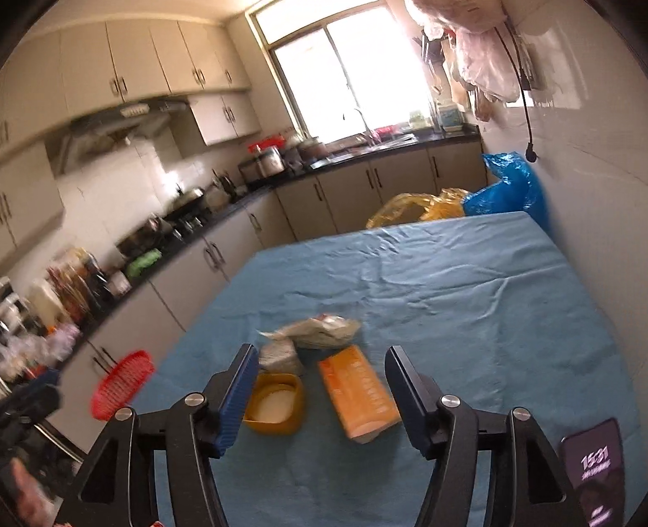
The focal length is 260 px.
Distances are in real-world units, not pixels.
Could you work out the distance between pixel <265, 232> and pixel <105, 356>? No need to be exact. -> 124 cm.
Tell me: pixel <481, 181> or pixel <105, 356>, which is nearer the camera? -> Pixel <105, 356>.
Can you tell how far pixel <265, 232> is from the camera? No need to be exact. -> 168 cm.
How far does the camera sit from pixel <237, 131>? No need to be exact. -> 185 cm.
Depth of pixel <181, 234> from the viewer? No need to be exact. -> 125 cm.
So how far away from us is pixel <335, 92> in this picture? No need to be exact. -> 182 cm.
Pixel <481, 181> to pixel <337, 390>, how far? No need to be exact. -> 152 cm.
